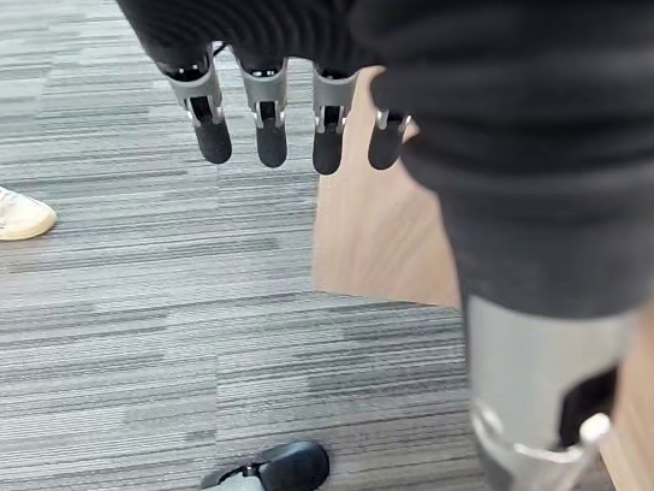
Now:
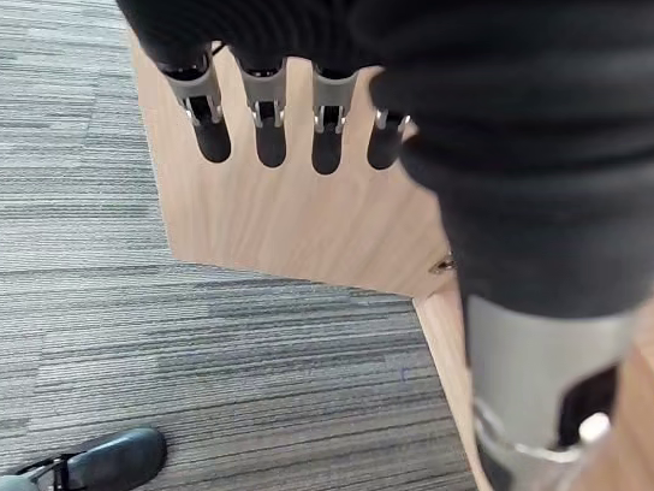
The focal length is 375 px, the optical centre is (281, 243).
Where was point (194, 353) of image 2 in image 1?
[337, 373]
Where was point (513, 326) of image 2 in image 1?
on the gripper
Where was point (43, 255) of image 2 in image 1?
[203, 290]
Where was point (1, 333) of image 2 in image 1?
[184, 358]
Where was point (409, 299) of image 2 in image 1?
hidden
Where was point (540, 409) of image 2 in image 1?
on the gripper
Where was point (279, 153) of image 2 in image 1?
on the gripper
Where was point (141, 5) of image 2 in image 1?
on the gripper
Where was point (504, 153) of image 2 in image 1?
on the gripper
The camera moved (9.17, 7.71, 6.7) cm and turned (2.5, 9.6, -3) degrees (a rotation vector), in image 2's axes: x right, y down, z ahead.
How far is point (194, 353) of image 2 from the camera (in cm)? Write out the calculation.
In image 1: (337, 373)
Lens distortion: small
Without the rotation = (337, 373) rotated by (-2.5, -9.6, 3) degrees = (267, 391)
Shift in x = 267 − 194 = 73 px
Pixels from centre = 267 − 281 = -14 px
Depth = (focal length × move right − pixels from centre × move ahead) ÷ shift = (375 × 9.17 − (-14) × 6.7) ÷ 73 = (3438.75 − (-93.8)) ÷ 73 = 3532.55 ÷ 73 = 48.4 cm
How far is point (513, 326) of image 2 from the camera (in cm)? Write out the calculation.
In image 1: it moves with the camera, so can't triangulate
Estimated depth ≈ 6.9 cm
